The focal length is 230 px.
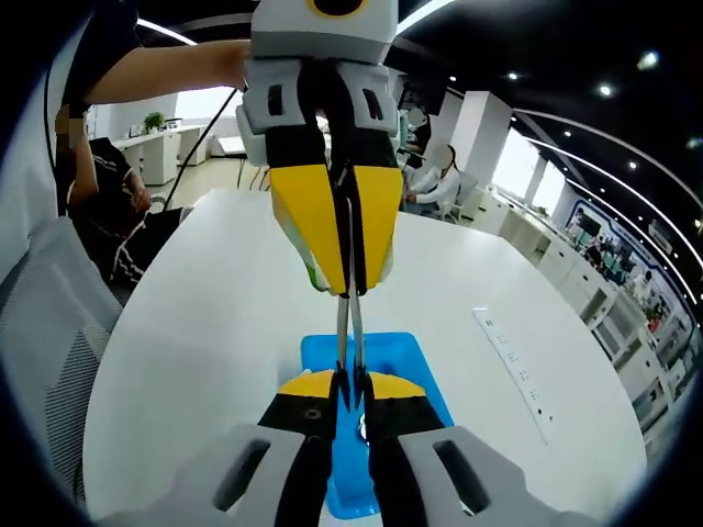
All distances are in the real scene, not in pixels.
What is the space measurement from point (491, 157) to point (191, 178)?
4984mm

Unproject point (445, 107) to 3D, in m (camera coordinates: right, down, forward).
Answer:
(1.773, -3.108, 3.407)

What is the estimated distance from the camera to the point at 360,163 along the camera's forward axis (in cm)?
8.5

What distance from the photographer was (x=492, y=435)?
196mm

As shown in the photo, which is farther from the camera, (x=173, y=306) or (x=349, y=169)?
(x=173, y=306)

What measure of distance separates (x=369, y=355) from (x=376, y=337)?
2.9cm

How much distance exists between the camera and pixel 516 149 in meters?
3.595

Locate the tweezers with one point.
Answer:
[346, 331]

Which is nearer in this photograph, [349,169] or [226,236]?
[349,169]

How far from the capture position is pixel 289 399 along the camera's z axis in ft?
0.248

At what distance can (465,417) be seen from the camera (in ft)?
0.713

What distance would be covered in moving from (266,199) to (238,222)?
0.523 ft

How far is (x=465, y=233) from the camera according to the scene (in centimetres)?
78.7

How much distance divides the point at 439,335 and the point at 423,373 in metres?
0.131

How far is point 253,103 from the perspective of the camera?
2.99 inches

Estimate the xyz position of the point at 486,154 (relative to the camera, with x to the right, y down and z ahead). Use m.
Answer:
(2.404, -2.075, 3.330)

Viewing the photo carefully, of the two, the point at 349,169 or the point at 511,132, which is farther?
the point at 511,132

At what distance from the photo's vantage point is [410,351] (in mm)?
240
